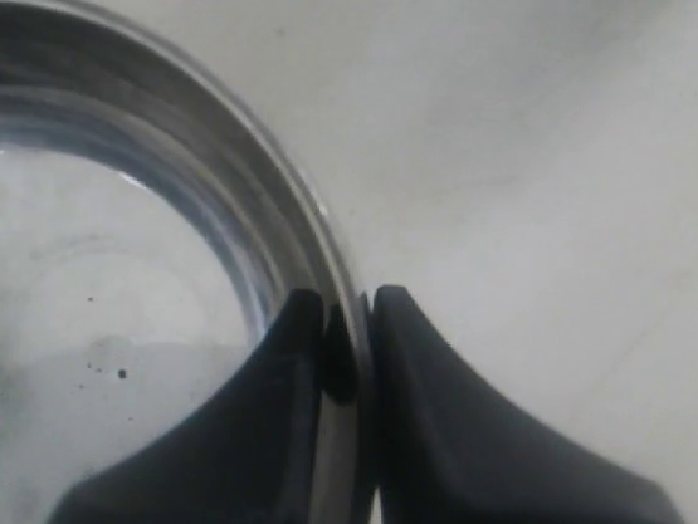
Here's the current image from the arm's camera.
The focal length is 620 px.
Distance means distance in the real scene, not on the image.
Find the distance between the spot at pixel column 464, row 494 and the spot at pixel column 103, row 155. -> 12.2 cm.
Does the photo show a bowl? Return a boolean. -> True
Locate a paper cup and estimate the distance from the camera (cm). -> No paper cup in this image.
